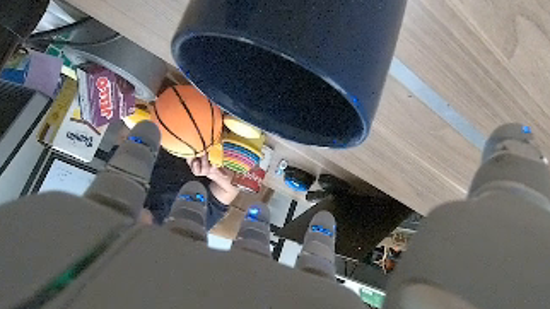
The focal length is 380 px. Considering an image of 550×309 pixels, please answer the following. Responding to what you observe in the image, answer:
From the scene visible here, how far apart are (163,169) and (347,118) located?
138.2 cm

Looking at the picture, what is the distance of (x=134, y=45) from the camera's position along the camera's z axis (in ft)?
1.914

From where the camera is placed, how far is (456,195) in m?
0.509

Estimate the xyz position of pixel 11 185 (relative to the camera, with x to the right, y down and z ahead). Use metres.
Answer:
(-1.098, 0.123, 1.777)

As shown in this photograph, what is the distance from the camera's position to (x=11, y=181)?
1786mm

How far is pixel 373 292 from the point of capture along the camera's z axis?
1.960 m

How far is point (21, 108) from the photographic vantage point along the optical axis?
1.946 ft

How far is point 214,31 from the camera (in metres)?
0.122

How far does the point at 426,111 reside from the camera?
0.329 metres

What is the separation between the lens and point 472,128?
32.2cm

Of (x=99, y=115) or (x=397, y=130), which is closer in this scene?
(x=397, y=130)

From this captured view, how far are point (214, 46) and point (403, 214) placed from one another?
2.130ft

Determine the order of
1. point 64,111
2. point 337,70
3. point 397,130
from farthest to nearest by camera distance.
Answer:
1. point 64,111
2. point 397,130
3. point 337,70

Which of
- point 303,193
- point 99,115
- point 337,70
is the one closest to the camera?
point 337,70

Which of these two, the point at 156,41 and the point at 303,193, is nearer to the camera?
the point at 156,41

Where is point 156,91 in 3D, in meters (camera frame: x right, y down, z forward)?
(-0.182, -0.092, 0.634)

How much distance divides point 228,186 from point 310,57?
3.871ft

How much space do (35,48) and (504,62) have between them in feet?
2.247

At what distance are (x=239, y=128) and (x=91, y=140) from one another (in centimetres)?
33.8

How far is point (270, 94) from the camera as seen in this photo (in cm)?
19.5

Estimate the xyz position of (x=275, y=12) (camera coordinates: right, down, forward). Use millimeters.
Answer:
(1, -40, 119)

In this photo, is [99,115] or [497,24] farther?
[99,115]

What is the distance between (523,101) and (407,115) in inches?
4.22
